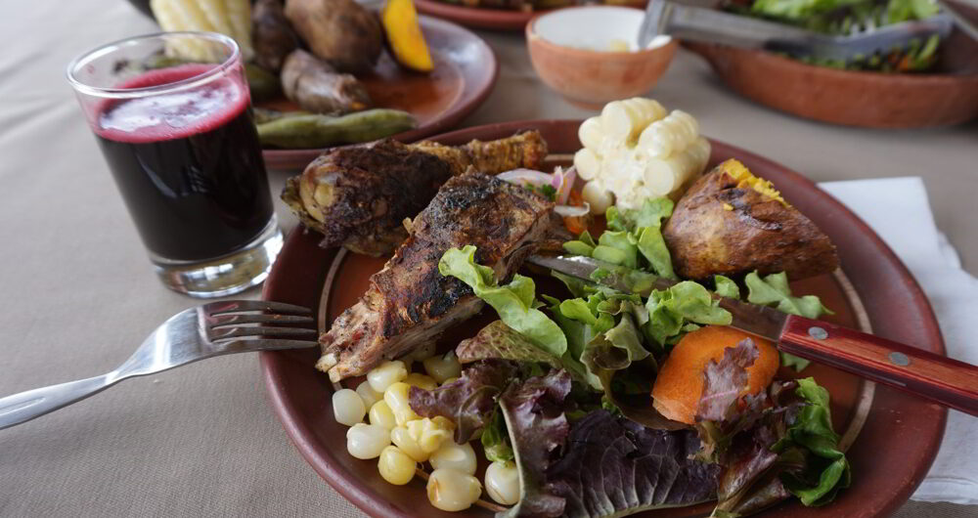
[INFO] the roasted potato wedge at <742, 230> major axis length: 7 cm
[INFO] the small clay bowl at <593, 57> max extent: 9 cm
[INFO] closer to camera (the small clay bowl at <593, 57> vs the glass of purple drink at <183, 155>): the glass of purple drink
